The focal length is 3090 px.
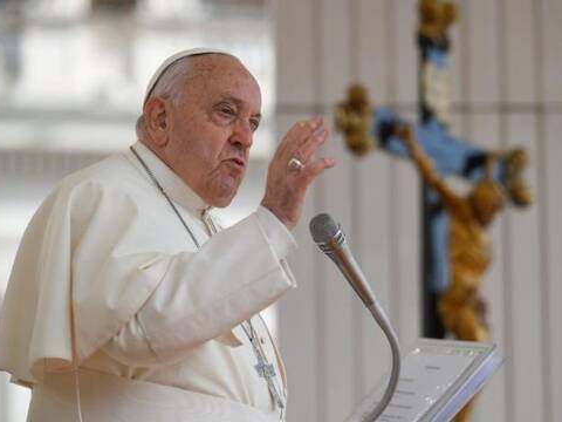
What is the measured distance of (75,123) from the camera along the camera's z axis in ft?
50.1

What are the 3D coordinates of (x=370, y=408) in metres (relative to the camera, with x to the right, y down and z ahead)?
(0.14, 0.31, 4.78)

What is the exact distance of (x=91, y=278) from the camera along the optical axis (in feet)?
14.8

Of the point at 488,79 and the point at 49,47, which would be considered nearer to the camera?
the point at 488,79

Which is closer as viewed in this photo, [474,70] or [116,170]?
[116,170]

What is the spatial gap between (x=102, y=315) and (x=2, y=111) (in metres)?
11.1

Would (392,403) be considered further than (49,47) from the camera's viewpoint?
No

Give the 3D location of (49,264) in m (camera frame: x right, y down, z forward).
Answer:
(-0.34, 0.08, 4.58)

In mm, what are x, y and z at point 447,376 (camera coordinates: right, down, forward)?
(256, 255, 4748)

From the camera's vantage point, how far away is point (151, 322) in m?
4.26

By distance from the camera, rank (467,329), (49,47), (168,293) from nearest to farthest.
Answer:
(168,293) < (467,329) < (49,47)

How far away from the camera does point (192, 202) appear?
5130 millimetres

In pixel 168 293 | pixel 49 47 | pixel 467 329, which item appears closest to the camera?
pixel 168 293

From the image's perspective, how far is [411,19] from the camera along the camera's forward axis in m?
10.7

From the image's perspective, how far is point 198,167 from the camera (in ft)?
16.1

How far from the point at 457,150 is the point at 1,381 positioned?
4.67m

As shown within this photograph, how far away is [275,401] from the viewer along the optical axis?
4.98 metres

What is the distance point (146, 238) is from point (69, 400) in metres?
0.27

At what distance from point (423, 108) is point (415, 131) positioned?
0.21 metres

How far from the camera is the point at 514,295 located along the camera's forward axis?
10.5 m

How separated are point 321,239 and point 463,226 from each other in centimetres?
596

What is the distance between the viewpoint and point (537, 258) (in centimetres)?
1054

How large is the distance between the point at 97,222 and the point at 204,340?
46 centimetres
